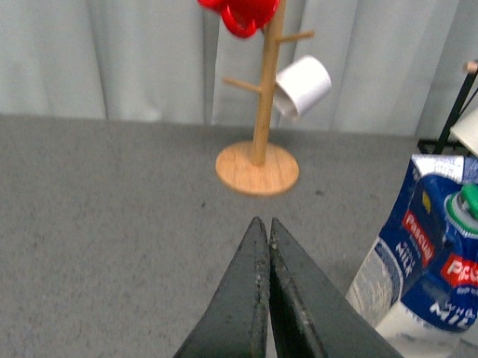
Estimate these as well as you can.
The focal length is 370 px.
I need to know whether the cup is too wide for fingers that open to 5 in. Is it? no
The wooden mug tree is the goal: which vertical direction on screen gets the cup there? down
